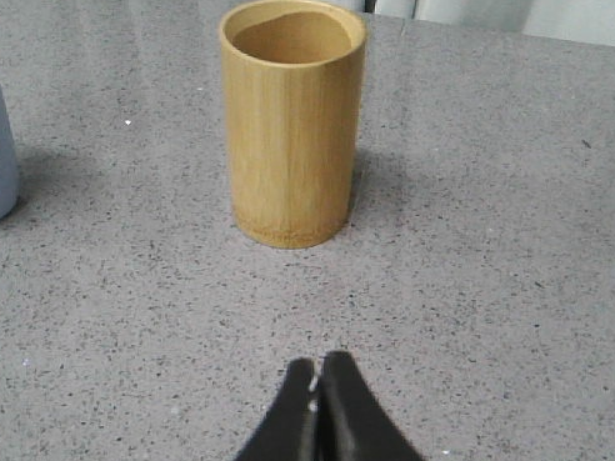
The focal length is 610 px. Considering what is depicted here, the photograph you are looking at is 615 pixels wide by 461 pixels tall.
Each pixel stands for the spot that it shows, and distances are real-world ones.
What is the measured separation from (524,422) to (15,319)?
0.903ft

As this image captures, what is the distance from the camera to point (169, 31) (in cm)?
60.0

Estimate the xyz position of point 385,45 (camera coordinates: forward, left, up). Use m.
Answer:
(0.601, -0.076, 0.180)

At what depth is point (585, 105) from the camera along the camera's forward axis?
53.6 centimetres

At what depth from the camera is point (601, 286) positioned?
1.244 ft

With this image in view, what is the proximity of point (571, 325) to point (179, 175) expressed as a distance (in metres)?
0.275

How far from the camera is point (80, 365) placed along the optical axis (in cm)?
32.3

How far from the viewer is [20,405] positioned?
0.305m

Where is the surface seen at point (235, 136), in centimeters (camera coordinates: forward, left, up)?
(34.6, 4.0, 5.2)

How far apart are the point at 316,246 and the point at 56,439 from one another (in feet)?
0.597

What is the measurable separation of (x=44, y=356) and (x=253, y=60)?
0.187 metres

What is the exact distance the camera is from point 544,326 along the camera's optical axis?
0.354 meters

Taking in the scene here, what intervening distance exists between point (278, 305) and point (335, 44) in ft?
0.510

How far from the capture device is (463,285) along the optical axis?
0.376 metres

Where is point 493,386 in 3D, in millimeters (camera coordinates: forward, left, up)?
(323, -98, -82)

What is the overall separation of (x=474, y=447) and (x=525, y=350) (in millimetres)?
71

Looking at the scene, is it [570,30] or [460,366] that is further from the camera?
[570,30]

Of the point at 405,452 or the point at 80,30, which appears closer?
the point at 405,452

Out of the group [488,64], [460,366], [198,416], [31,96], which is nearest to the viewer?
[198,416]

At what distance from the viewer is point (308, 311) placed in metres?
0.355

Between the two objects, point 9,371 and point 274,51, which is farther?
point 274,51

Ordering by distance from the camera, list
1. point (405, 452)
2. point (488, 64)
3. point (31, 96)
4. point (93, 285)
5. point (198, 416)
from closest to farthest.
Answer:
point (405, 452)
point (198, 416)
point (93, 285)
point (31, 96)
point (488, 64)

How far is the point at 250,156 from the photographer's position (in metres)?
0.345
